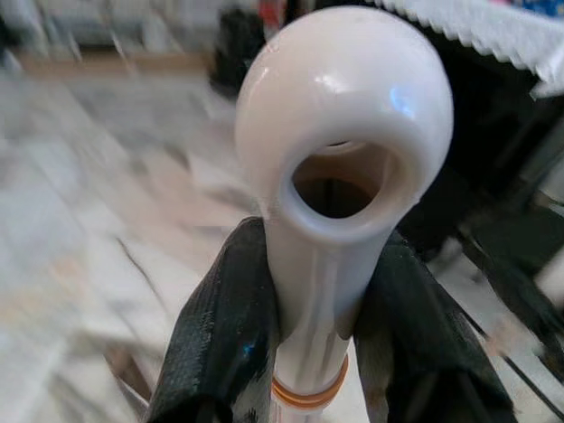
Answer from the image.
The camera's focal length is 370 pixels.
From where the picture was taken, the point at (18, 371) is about 0.815 metres away.
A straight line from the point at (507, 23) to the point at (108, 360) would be 1.344 metres long.
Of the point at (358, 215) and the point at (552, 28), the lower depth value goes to the point at (358, 215).
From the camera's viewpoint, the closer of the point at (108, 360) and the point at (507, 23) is the point at (108, 360).
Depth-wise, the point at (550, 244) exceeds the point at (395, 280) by 0.767 metres.
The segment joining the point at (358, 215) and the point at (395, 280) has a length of 0.018 metres.
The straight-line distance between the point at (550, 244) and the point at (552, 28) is 0.530 metres.
